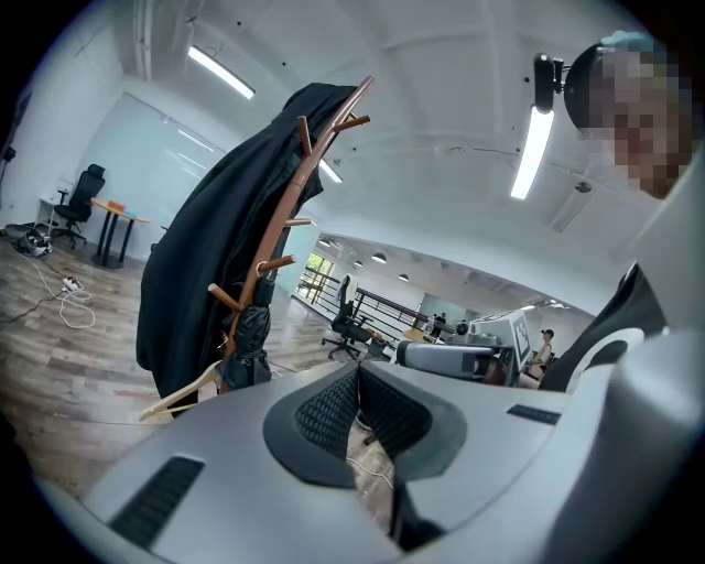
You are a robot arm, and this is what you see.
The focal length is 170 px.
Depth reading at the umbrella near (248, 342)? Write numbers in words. twenty-nine centimetres
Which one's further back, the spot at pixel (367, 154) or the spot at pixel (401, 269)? the spot at pixel (401, 269)
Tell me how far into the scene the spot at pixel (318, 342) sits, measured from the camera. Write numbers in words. two hundred fifty-nine centimetres
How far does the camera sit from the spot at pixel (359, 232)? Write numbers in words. four hundred thirty-two centimetres
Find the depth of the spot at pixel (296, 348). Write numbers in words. two hundred seven centimetres
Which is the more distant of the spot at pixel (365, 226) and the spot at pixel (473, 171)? the spot at pixel (365, 226)
